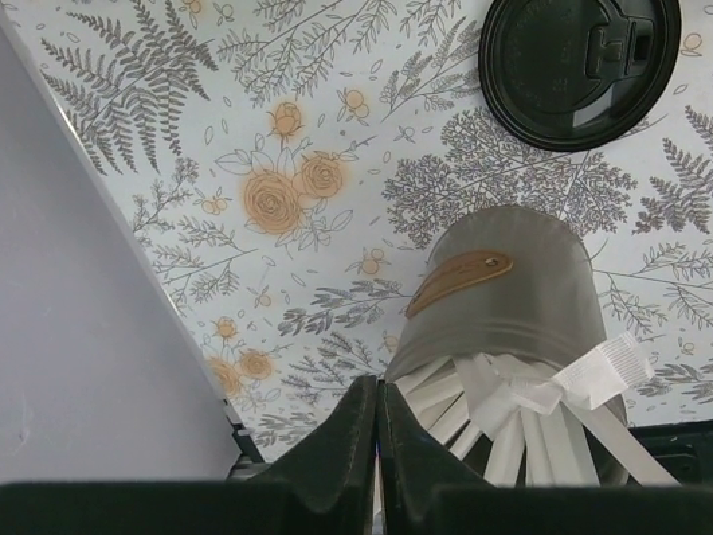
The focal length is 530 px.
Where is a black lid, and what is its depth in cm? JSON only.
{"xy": [572, 69], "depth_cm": 26.5}
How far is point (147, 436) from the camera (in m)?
0.432
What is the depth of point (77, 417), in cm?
37.7
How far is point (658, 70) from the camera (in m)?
0.251
